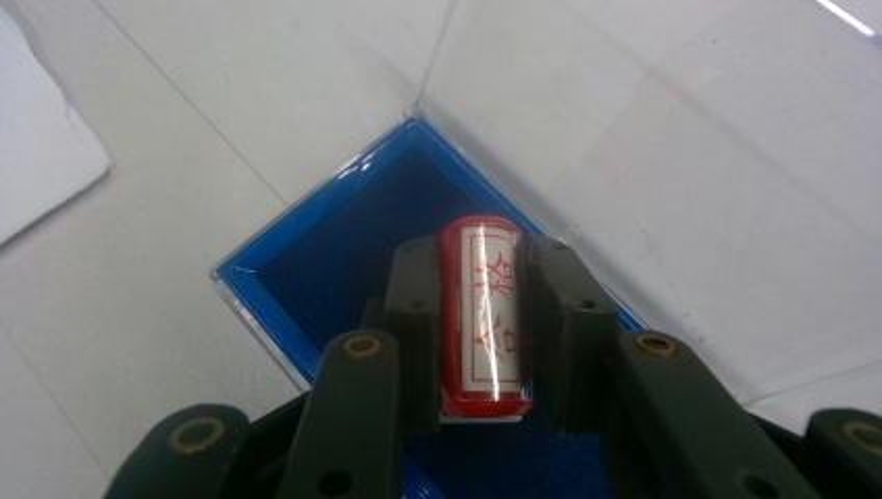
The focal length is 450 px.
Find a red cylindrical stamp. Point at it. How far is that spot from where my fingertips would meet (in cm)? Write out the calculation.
Where the fingertips would meet: at (476, 275), depth ≈ 11.2 cm
Red cylindrical stamp: at (481, 383), depth ≈ 8.4 cm
Forward = object depth − fingertip depth = 8.4 − 11.2 = -2.8 cm
Right of the fingertips ≈ -0.1 cm
Down from the fingertips ≈ 1.8 cm
Total distance = √(forward² + right² + down²) = √((-2.8)² + (-0.1)² + 1.8²) = 3.3 cm
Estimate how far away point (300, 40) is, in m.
0.18
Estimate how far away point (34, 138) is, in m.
0.16
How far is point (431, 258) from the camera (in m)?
0.10
